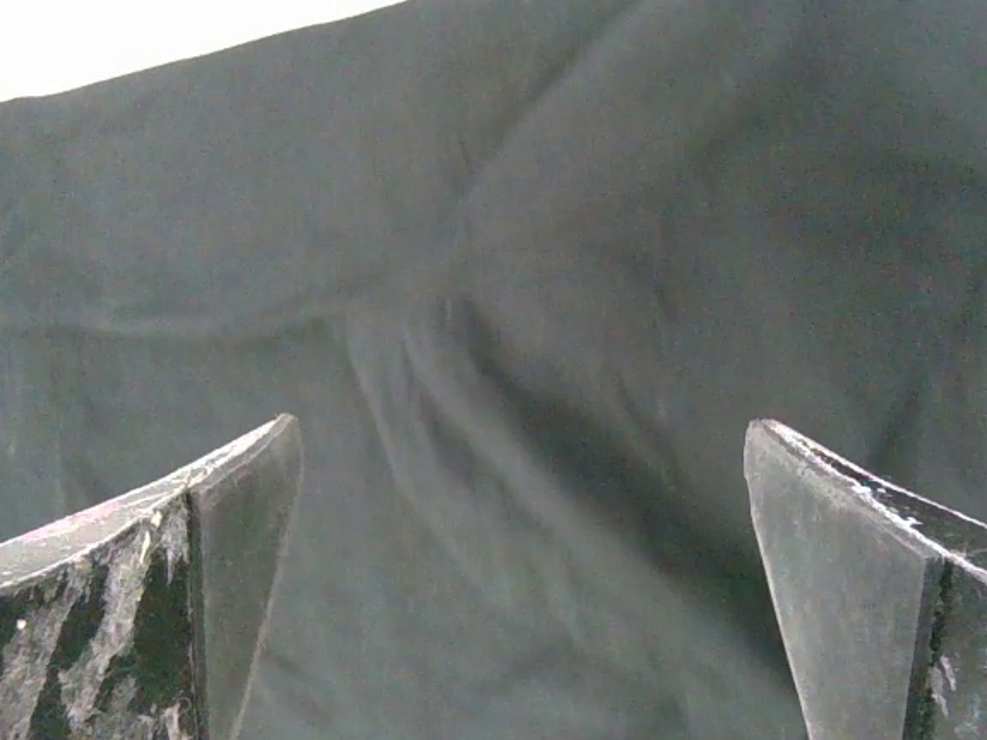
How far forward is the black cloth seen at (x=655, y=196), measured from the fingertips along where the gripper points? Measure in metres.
approx. 0.096 m
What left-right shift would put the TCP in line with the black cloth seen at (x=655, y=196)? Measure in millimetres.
38 mm right
